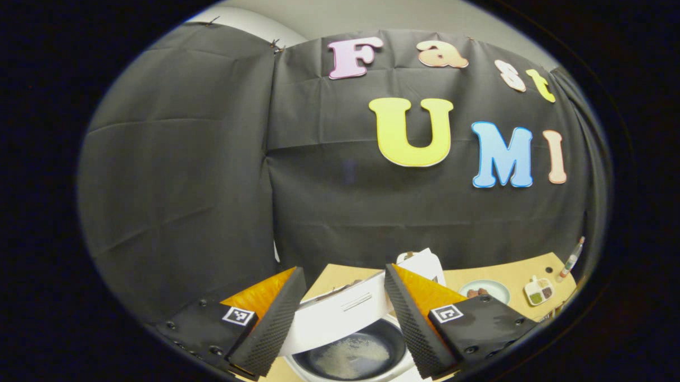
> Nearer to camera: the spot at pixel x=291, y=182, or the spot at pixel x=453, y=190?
the spot at pixel x=453, y=190
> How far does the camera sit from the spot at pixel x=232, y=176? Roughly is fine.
688 millimetres from the camera.
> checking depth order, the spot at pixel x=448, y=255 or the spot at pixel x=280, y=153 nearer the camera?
Going with the spot at pixel x=448, y=255.
